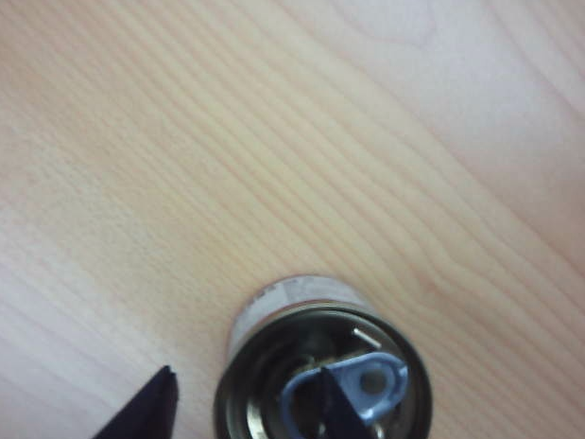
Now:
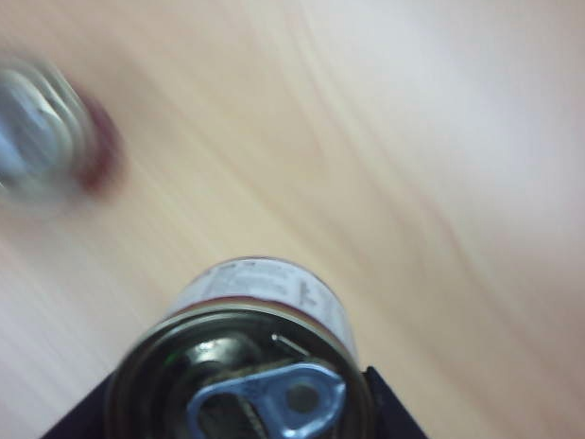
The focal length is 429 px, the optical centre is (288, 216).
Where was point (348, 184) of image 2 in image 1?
out of view
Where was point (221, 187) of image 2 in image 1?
out of view
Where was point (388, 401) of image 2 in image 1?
on the gripper
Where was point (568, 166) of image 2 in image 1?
out of view
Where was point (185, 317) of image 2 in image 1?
moved
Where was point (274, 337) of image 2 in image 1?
moved
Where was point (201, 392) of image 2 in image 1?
moved
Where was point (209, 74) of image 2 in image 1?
out of view
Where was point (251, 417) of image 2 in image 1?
moved
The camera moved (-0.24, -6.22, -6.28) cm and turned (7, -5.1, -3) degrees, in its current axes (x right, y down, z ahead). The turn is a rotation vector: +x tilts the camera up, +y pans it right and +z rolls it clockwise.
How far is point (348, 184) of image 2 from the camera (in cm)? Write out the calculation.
Match in image 1: out of view, so can't triangulate
Depth by eye: about 20.3 cm
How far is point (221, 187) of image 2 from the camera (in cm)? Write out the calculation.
Match in image 1: out of view, so can't triangulate
Depth by eye: about 20.4 cm
